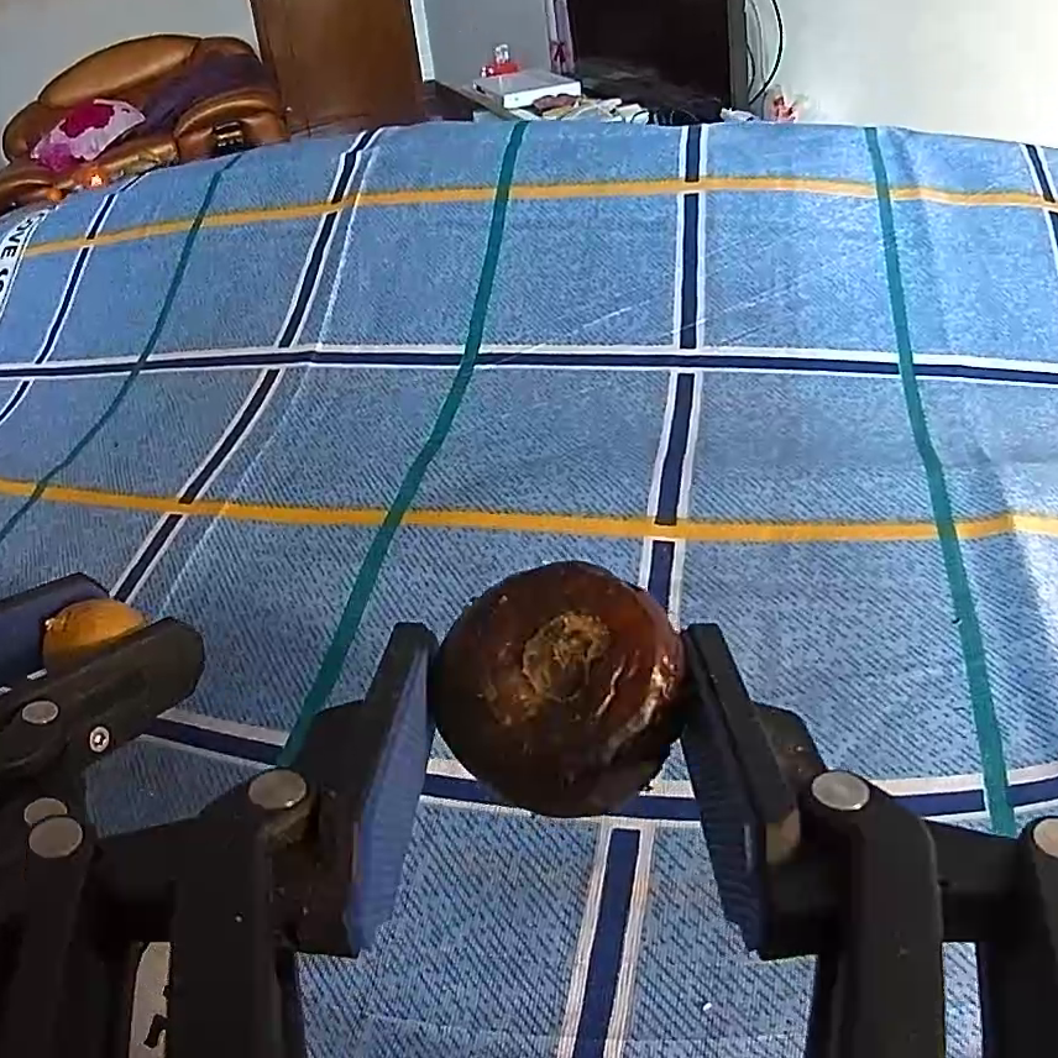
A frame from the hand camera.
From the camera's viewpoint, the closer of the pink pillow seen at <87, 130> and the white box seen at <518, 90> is the white box.
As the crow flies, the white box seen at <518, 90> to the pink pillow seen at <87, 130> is two hundred fourteen centimetres.
